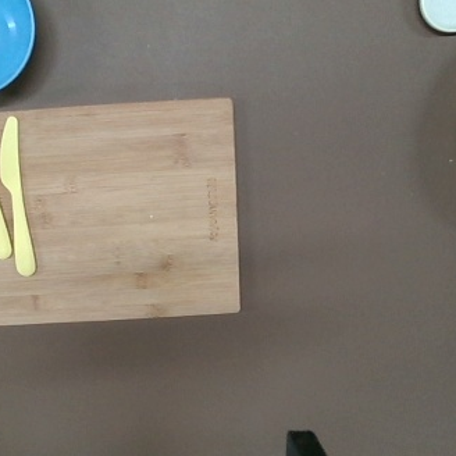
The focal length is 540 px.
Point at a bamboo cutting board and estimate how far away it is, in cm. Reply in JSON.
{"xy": [128, 184], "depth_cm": 58.5}
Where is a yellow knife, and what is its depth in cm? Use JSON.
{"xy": [11, 178], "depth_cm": 58.2}
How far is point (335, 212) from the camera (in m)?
0.601
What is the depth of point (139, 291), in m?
0.612
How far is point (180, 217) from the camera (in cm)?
59.3
